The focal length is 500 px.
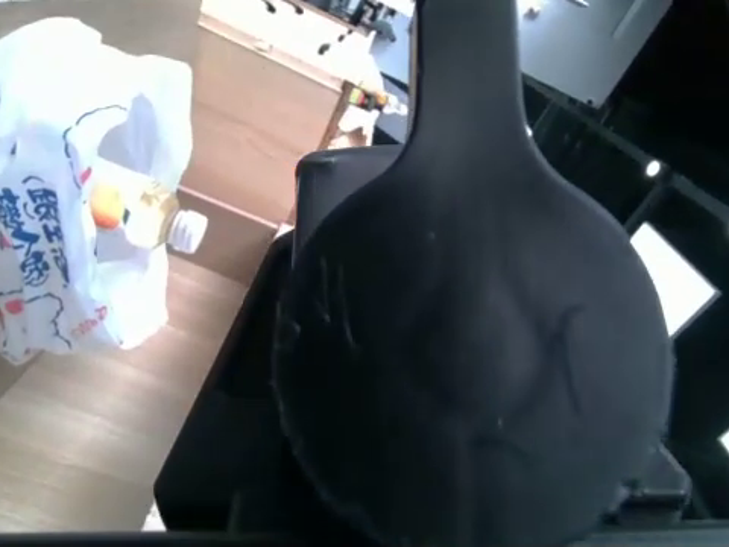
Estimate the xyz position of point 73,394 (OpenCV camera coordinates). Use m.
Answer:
(-0.375, 0.155, 0.618)

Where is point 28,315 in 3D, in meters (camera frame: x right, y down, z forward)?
(-0.292, 0.036, 0.414)

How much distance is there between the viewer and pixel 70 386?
625 millimetres

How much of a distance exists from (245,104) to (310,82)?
11.3 cm

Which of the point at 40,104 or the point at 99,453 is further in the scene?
the point at 99,453

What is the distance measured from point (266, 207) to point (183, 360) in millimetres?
309

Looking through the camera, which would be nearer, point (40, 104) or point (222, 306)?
point (40, 104)

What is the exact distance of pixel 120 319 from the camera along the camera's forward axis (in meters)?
0.449

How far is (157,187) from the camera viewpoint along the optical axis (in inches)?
17.52

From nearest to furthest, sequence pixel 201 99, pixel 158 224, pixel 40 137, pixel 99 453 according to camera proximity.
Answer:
pixel 40 137 → pixel 158 224 → pixel 99 453 → pixel 201 99

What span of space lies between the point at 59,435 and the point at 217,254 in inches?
16.19

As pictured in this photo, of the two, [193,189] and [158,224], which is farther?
[193,189]

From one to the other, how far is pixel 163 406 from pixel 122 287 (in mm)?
272

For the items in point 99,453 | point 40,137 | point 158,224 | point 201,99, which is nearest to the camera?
point 40,137

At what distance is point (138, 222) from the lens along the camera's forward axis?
428 mm

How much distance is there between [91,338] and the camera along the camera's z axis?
44.2 cm

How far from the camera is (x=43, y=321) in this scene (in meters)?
0.420

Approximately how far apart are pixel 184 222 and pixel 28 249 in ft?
0.416

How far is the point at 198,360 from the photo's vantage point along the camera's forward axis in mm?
751

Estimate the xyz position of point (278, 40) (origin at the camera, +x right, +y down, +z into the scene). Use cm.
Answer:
(-13.8, -37.2, 78.4)

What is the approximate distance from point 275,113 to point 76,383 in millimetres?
507

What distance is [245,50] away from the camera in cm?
77.6

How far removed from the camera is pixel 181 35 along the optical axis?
738 millimetres
